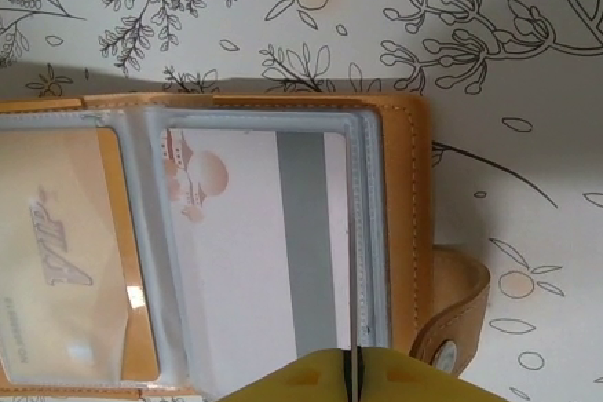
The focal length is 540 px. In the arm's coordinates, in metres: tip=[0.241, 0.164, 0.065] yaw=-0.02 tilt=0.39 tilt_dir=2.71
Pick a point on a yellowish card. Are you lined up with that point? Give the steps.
Yellowish card: pixel (39, 241)
Spot straight below the gripper: (416, 259)
Error right in the picture: about -0.117 m
Error up in the picture: about -0.005 m, after correcting for the viewing angle (in raw pixels, the point is above the landing spot)
Picture right, in the arm's axes = (cos(yaw), sin(yaw)) = (cos(-0.02), sin(-0.02)) = (1.000, -0.020)
Picture up, in the arm's axes = (-sin(yaw), cos(yaw)) = (0.020, 1.000)
Move = error right * picture right + error up * picture up = -0.117 * (1.000, -0.020) + (-0.005) * (0.020, 1.000) = (-0.117, -0.003) m
Target = tip + move = (0.241, 0.164) + (-0.117, -0.003) = (0.124, 0.161) m
Distance to move = sqrt((-0.117)^2 + (-0.003)^2) = 0.117 m
Lined up (within 0.02 m)? 0.117 >= 0.02, so no
